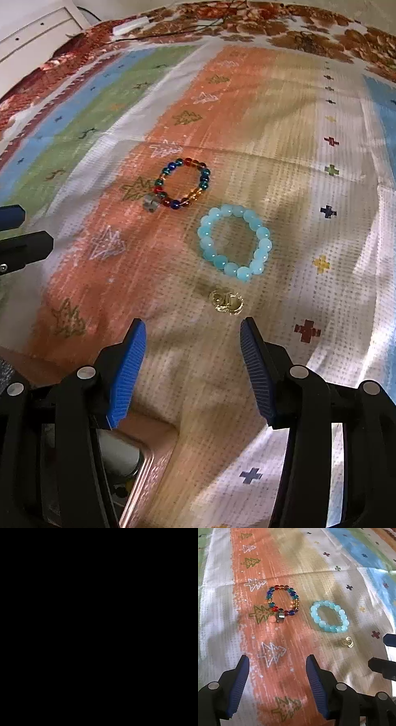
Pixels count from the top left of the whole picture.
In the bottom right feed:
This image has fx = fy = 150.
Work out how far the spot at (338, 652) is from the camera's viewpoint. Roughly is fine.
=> roughly 22 cm
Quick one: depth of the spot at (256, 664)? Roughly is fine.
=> roughly 19 cm
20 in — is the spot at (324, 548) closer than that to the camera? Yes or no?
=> yes
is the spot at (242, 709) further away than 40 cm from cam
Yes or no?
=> no
